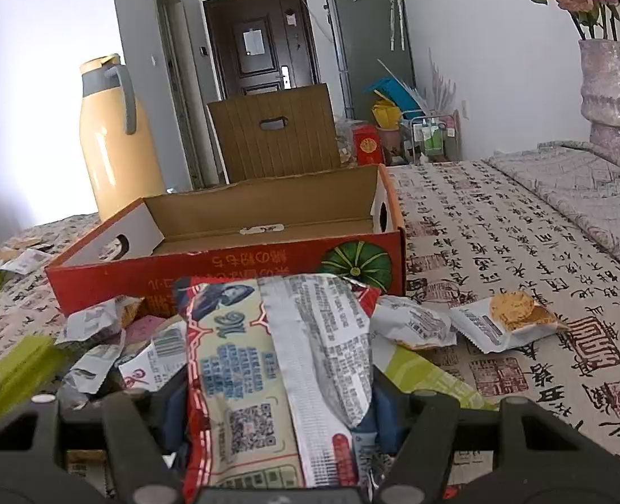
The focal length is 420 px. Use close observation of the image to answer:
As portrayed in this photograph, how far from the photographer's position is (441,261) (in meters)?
0.40

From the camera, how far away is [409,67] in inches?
114.66

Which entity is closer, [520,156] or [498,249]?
[498,249]

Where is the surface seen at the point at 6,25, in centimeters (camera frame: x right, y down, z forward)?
(-236.3, -186.5, 233.8)

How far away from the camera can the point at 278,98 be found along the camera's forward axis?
1.31m

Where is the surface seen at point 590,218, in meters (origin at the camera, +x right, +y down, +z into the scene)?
(0.327, -0.043, 0.410)

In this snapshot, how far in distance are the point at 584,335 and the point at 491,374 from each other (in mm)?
88

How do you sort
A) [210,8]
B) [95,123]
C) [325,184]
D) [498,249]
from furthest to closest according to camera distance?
[210,8]
[95,123]
[325,184]
[498,249]

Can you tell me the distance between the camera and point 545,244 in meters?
0.40

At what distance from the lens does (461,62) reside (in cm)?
177.9

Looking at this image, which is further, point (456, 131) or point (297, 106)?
point (456, 131)

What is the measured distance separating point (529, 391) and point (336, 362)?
17.1cm

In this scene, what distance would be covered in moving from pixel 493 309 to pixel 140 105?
0.66m

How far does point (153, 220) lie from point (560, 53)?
107.6 cm

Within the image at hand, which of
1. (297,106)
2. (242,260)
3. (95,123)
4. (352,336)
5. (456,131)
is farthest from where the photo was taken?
(456,131)

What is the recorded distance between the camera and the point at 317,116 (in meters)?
1.32

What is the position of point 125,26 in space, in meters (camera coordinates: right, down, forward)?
(-1.307, -1.665, 2.537)

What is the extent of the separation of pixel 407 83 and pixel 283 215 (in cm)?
280.4

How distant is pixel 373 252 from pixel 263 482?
22.6 centimetres

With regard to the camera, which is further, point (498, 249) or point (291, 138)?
point (291, 138)

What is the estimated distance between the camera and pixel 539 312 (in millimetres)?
274

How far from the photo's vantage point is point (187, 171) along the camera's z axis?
11.921 ft

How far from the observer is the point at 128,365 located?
0.748ft
